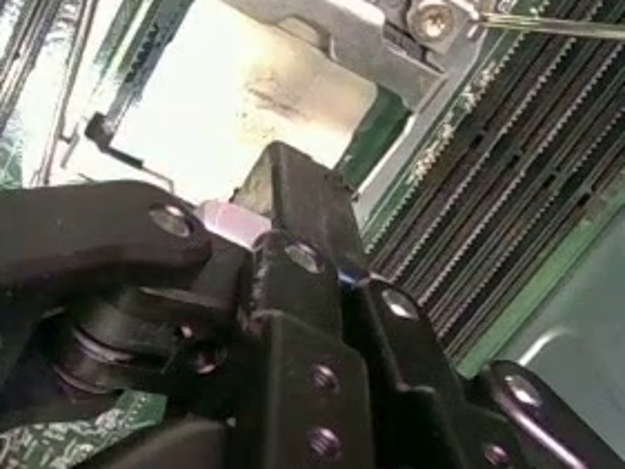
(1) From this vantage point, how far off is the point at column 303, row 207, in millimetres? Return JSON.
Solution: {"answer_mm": 143}
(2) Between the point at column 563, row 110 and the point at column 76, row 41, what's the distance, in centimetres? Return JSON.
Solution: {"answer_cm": 10.7}
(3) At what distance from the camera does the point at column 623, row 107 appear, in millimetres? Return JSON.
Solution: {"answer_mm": 201}
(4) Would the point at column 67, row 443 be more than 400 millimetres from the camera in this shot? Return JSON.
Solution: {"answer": false}
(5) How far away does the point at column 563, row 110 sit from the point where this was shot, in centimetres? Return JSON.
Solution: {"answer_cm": 20.0}
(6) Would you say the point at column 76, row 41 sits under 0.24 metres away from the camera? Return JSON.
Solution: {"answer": true}
